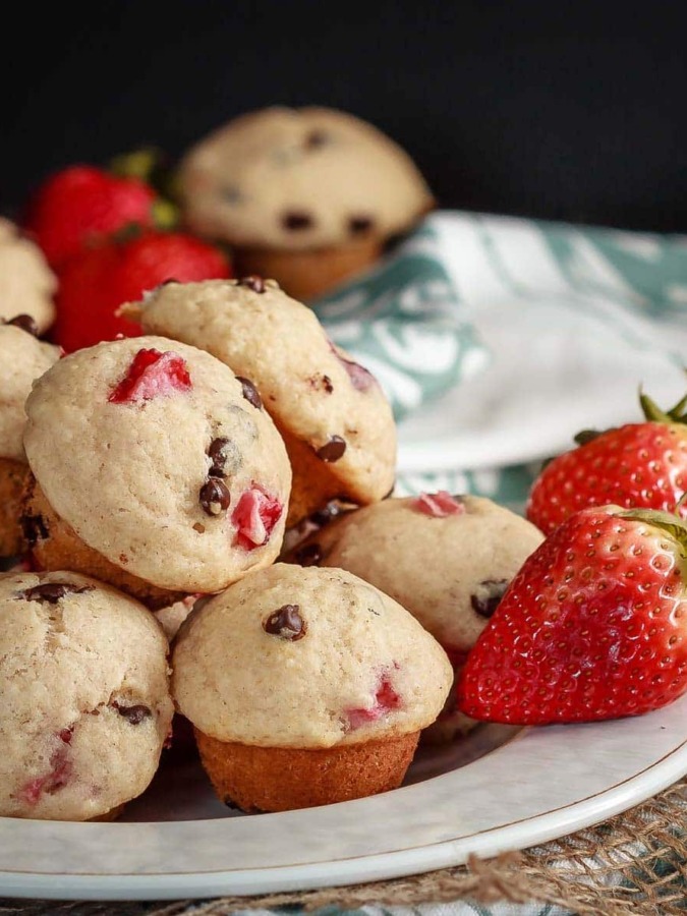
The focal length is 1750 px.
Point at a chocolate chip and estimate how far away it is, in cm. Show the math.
Position in the image: (53, 591)
Edge pixels: (18, 595), (92, 587)
Size in pixels = √((92 − 18)² + (595 − 587)²) = 74 px
True size ≈ 1.1 cm
Distance from the camera = focal length × true size / size in pixels = 1750 × 1.1 / 74 = 26.0 cm
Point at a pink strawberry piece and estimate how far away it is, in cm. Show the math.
Position in the image: (152, 378)
Edge pixels: (108, 398), (185, 364)
Size in pixels = √((185 − 108)² + (398 − 364)²) = 84 px
True size ≈ 1.3 cm
Distance from the camera = focal length × true size / size in pixels = 1750 × 1.3 / 84 = 27.1 cm
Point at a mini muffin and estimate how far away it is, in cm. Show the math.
Position in the image: (306, 687)
Edge pixels: (172, 687), (447, 689)
Size in pixels = √((447 − 172)² + (689 − 687)²) = 275 px
True size ≈ 4.2 cm
Distance from the camera = focal length × true size / size in pixels = 1750 × 4.2 / 275 = 26.7 cm
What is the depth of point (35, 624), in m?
0.26
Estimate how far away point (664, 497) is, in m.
0.32
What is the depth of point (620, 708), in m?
0.28
